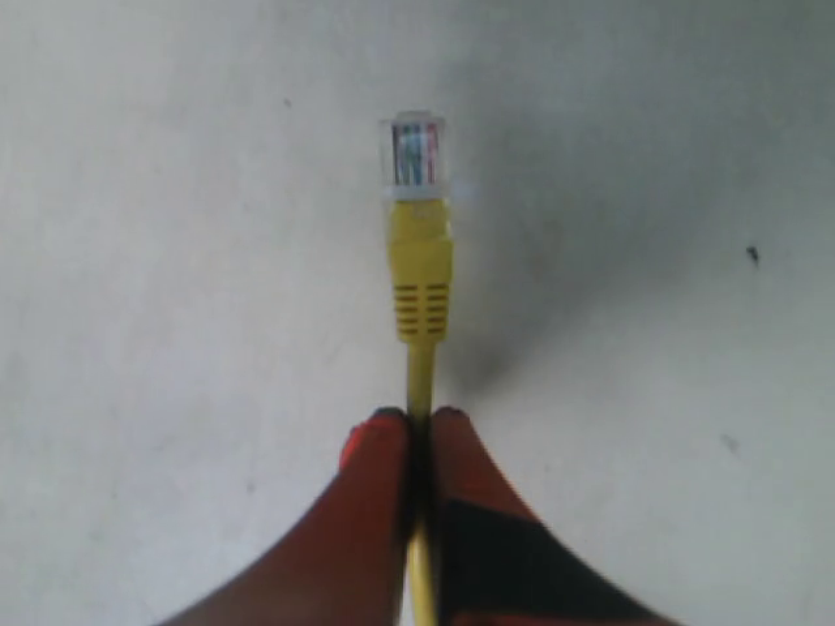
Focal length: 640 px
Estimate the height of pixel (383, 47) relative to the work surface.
0 millimetres
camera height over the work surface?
139 millimetres
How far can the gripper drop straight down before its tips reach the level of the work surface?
23 millimetres
